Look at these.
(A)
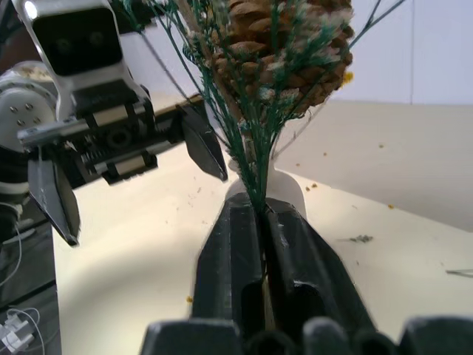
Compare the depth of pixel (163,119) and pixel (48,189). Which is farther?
I think pixel (163,119).
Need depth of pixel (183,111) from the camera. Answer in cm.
Its depth is about 20 cm.
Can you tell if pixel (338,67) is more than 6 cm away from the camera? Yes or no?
Yes
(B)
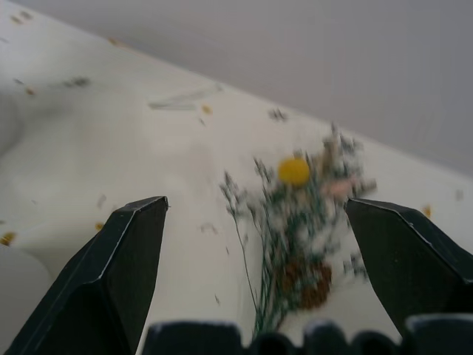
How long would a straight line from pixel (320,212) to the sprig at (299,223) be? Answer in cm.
Straight line: 2 cm.
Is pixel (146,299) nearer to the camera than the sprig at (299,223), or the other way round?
That's pixel (146,299).
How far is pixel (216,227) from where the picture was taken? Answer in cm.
I'd say 24 cm.
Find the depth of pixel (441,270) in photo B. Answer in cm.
Roughly 6 cm from the viewpoint.
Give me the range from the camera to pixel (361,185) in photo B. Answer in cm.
The depth is 27 cm.
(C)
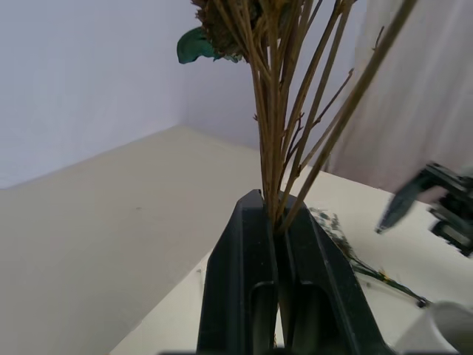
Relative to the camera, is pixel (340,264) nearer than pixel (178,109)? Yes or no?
Yes
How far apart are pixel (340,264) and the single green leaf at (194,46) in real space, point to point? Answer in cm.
I get 8 cm.
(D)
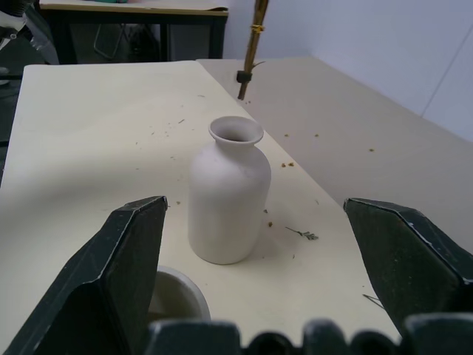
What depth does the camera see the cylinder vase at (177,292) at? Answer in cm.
Looks like 15 cm.
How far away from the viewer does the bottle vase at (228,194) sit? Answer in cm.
Roughly 24 cm.
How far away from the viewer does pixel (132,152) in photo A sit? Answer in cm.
The depth is 19 cm.
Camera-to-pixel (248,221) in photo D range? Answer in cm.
It's 27 cm away.
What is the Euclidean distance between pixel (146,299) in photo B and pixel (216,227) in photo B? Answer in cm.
Straight line: 16 cm.
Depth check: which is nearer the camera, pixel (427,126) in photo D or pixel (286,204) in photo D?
Pixel (286,204) in photo D is closest.
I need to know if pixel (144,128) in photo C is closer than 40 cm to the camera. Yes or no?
No
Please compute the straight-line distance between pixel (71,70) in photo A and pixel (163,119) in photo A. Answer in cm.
Just about 6 cm.
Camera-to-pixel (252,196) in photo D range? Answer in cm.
The depth is 25 cm.
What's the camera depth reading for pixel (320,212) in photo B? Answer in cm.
It's about 25 cm away.
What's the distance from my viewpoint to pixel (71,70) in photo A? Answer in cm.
It's 17 cm away.
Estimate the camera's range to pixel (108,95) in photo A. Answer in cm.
Depth: 17 cm.
